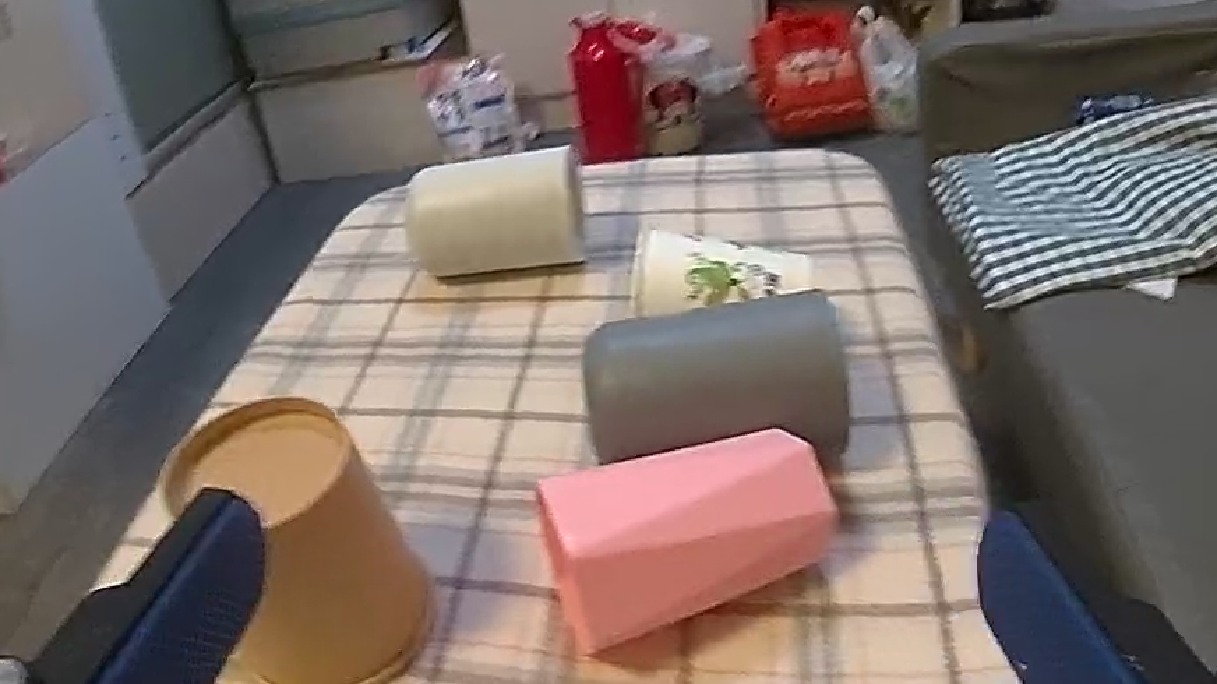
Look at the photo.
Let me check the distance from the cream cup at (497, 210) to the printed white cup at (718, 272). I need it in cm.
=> 15.9cm
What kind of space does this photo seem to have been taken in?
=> It looks like an indoor room with bags along the back wall.
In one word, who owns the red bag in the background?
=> Unknown
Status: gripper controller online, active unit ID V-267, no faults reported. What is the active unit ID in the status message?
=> The active unit ID is V-267.
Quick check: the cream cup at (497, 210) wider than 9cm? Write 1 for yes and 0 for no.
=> 0
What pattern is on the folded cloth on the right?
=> Dark and white checks
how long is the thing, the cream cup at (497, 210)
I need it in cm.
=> 10.9cm
